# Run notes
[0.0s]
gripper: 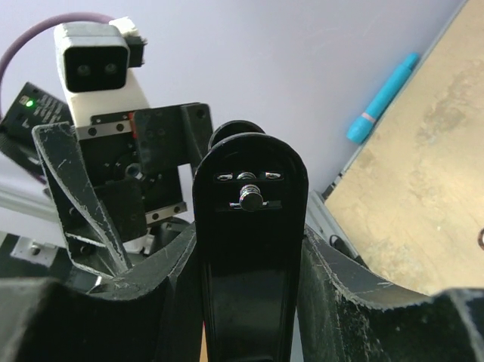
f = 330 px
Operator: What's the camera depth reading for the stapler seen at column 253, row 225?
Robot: 10.8 cm
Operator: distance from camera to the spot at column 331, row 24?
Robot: 67.9 cm
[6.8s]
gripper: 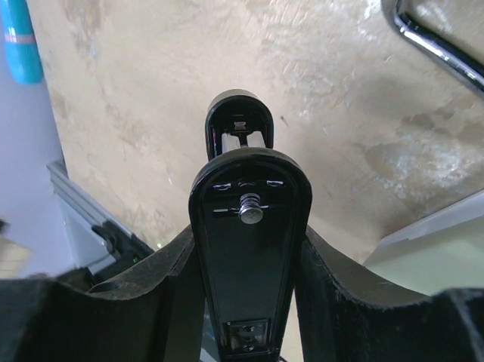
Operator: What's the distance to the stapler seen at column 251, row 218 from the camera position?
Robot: 10.3 cm
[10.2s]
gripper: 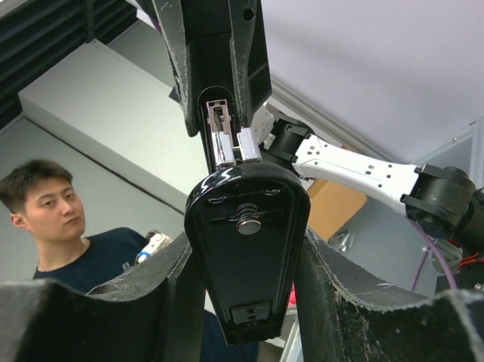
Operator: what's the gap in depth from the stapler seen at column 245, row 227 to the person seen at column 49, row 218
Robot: 70.8 cm
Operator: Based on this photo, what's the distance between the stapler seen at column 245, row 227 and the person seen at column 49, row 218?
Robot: 85.0 cm
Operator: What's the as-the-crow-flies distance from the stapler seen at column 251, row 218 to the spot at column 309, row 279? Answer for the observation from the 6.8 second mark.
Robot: 2.5 cm
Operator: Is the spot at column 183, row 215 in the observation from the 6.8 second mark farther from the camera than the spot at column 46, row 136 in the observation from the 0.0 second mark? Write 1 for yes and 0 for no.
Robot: 1
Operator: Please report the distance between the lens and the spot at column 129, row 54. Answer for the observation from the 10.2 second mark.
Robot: 329.8 cm
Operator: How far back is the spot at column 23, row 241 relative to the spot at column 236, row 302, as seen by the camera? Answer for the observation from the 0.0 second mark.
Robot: 96.3 cm
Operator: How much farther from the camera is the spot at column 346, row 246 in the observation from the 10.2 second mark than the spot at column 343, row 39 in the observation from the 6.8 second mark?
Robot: 65.3 cm
